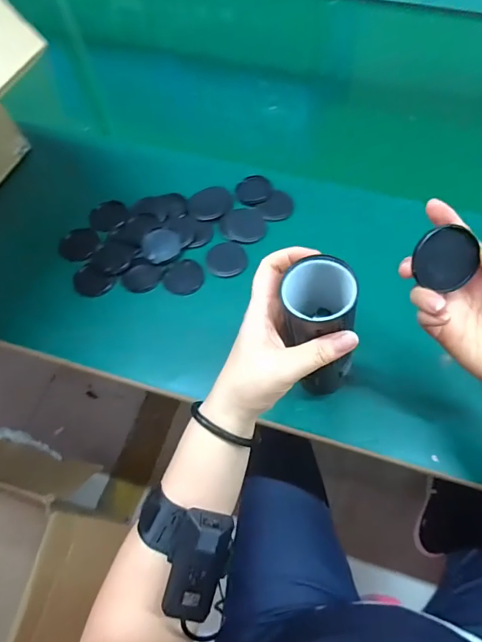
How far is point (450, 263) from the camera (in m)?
0.301
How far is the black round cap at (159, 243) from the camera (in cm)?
51.5
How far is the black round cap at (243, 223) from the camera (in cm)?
53.2
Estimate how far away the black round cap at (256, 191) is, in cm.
55.7
